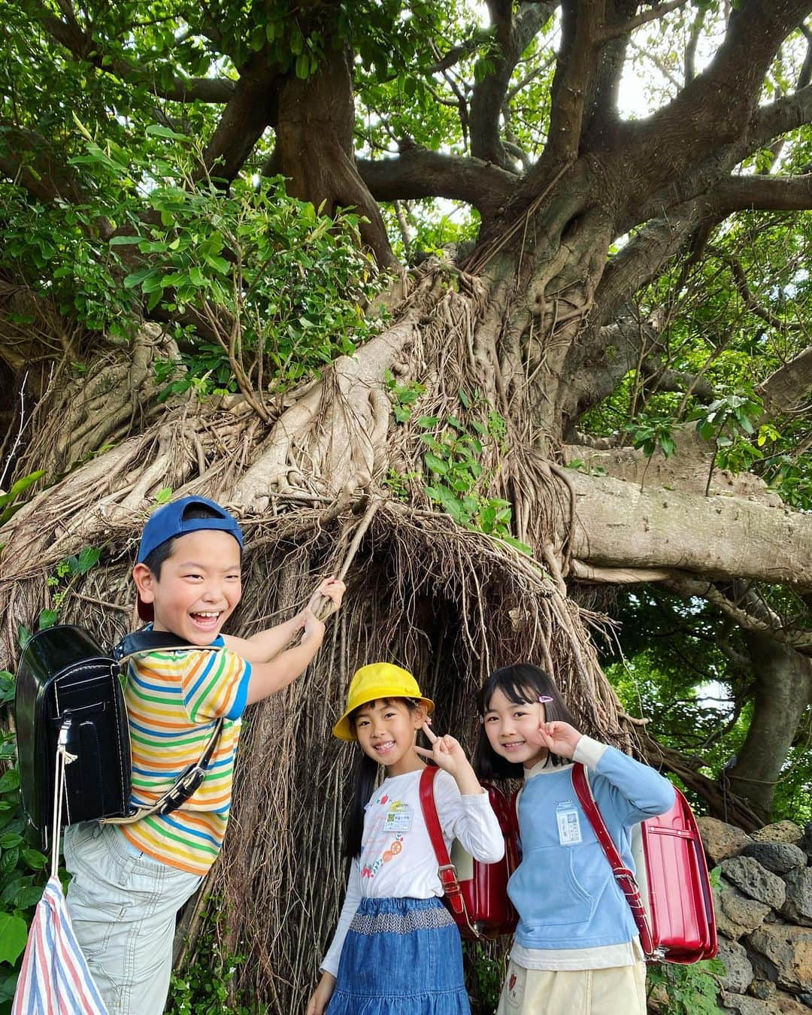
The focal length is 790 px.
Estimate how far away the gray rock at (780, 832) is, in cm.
451.2
